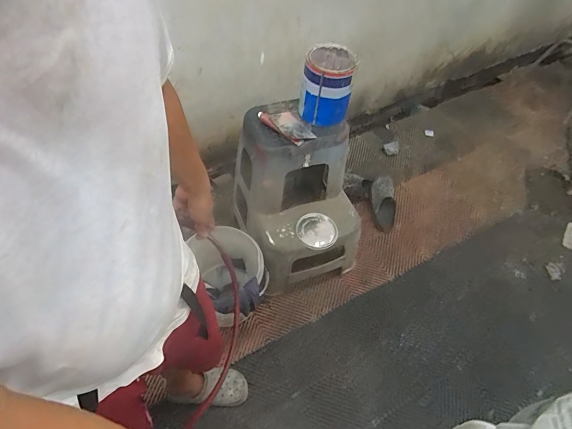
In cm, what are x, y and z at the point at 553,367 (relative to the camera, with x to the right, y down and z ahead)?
(101.1, 57.9, 139.5)

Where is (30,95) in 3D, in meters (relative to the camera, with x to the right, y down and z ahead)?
(-0.142, -0.066, 0.190)

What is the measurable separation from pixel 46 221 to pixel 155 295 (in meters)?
0.18

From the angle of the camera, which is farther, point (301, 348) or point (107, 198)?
point (301, 348)

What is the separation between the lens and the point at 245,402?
4.110ft

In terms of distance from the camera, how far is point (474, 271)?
66.35 inches

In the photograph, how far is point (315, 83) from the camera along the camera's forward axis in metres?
1.08

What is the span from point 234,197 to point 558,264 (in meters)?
1.47

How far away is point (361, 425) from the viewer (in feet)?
4.17

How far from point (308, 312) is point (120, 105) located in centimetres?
133.1

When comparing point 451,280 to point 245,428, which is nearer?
point 245,428

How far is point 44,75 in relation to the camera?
19.3cm

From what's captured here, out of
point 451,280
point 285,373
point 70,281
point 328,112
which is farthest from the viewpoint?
point 451,280

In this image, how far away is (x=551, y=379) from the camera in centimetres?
136.1

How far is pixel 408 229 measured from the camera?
1751 mm

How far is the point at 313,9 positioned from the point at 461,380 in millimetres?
1545

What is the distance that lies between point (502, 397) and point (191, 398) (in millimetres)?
1115

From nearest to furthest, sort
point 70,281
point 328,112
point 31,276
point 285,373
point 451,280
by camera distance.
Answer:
point 31,276 → point 70,281 → point 328,112 → point 285,373 → point 451,280

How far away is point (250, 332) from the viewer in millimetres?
1381

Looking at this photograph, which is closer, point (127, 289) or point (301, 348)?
point (127, 289)

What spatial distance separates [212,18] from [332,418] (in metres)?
1.54

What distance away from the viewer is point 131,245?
0.33 meters

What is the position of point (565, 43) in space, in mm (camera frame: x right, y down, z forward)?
(1595, -979, 2114)
